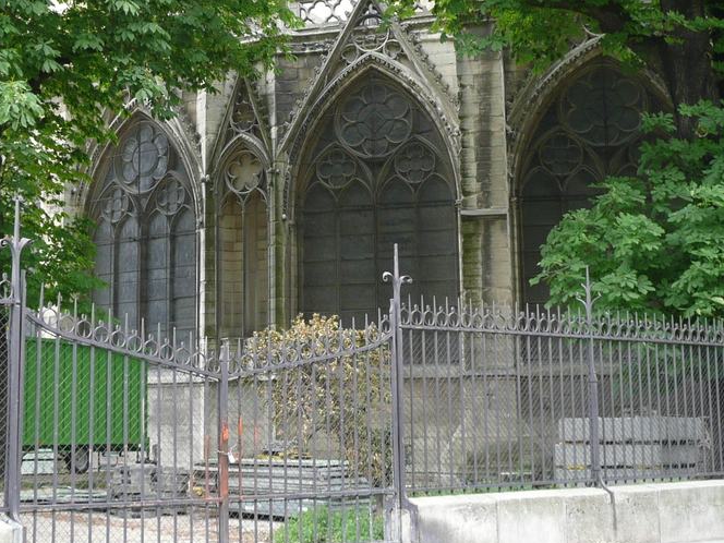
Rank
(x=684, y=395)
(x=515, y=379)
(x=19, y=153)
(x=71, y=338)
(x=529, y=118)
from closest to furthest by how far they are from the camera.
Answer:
(x=71, y=338), (x=515, y=379), (x=684, y=395), (x=19, y=153), (x=529, y=118)

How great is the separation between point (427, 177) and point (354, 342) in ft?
35.8

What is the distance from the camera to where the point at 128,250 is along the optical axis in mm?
22220

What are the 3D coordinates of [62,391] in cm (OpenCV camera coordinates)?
(-366, 147, 1438)

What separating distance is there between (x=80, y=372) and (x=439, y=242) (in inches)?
307

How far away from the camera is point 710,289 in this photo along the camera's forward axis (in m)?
12.2

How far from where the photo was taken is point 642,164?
13.7 metres

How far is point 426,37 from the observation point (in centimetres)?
2017

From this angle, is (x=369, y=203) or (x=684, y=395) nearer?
(x=684, y=395)

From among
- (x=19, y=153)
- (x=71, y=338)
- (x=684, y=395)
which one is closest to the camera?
(x=71, y=338)

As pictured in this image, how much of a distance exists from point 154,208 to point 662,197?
11432 millimetres

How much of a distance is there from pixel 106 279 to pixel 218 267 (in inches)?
104

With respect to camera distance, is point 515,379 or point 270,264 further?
point 270,264

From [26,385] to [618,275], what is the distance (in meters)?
7.17

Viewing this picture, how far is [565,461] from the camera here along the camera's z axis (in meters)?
10.8

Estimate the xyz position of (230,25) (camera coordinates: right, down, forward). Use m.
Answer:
(-1.75, -3.28, 15.52)

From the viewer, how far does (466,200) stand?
1937 centimetres

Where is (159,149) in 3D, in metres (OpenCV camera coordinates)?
(-3.82, -2.30, 22.08)

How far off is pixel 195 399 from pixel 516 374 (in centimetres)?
891

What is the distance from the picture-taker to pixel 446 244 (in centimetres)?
2015

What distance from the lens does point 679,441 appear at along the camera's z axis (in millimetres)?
11708

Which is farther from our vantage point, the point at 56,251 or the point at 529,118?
the point at 529,118

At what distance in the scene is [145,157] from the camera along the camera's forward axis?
22.2m
